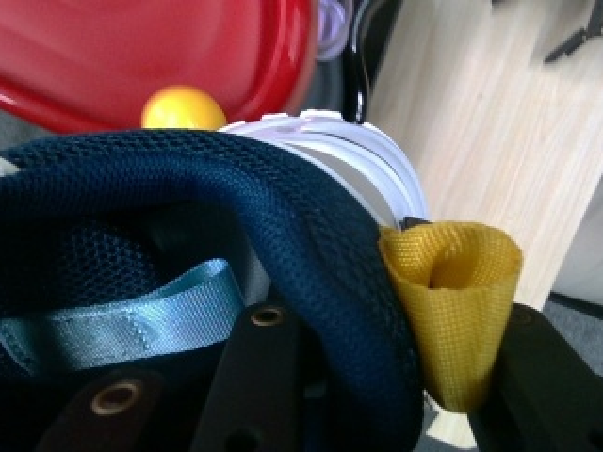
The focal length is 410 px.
(1) does the camera sit more than 3 centimetres from pixel [377, 362]
Solution: Yes
(2) Camera distance of pixel [114, 289]?
Solution: ~9.9 centimetres
(3) In this picture, how far from the camera is pixel [83, 104]?
Solution: ~18.0 centimetres
(4) Check which of pixel [330, 102] and pixel [394, 400] is farther from the camera.
Solution: Pixel [330, 102]
(5) Depth-wise, which is further back, pixel [598, 240] or pixel [281, 70]?
Solution: Pixel [598, 240]
